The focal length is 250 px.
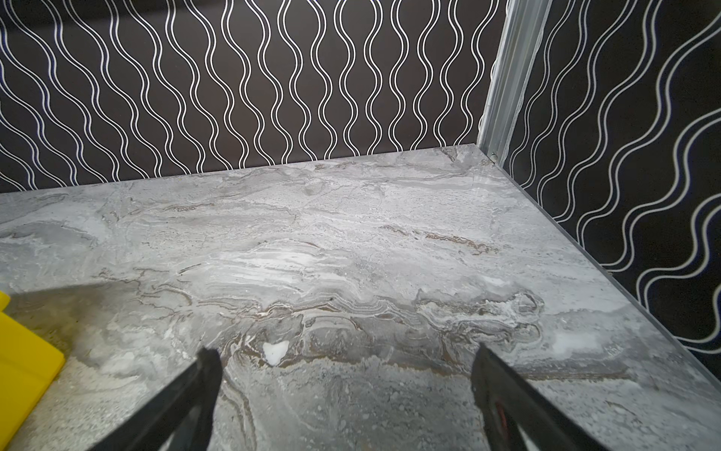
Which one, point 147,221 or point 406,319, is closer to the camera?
point 406,319

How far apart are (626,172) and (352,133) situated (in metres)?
0.35

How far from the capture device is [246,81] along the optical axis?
40.1 centimetres

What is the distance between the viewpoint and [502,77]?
0.40 metres

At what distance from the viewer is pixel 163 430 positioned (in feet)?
0.21

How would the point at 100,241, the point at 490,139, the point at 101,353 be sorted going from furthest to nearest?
the point at 490,139
the point at 100,241
the point at 101,353

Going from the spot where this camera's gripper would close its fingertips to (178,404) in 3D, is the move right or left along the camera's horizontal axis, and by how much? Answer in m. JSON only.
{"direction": "left", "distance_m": 0.047}

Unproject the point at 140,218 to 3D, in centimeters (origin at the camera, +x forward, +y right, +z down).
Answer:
(35.6, -29.5, -0.1)

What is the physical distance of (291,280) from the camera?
0.26 meters

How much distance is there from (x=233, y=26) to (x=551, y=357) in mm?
504

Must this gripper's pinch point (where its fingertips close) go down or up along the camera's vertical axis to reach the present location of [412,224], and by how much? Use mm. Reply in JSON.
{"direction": "up", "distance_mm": 44}

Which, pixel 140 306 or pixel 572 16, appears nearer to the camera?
pixel 140 306

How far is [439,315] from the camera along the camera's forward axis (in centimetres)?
21.5

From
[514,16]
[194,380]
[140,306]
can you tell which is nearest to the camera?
[194,380]

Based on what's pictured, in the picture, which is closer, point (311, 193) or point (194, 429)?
point (194, 429)

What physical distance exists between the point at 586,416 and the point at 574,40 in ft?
1.19

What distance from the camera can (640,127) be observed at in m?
0.24

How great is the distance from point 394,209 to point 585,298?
196mm

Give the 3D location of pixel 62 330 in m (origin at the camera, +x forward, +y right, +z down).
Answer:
(0.234, -0.266, 0.097)

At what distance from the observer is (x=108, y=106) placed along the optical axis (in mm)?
415

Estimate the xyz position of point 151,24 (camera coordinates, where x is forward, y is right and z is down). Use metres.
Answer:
(0.357, -0.282, -0.257)

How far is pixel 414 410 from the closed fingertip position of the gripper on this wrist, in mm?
110

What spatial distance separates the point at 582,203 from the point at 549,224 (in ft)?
0.21

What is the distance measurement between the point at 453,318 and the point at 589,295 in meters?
0.12

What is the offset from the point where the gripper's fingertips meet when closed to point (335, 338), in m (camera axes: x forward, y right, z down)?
(0.114, -0.011, 0.041)

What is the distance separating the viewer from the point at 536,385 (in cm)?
17.2

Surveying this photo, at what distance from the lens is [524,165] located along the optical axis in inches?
15.71
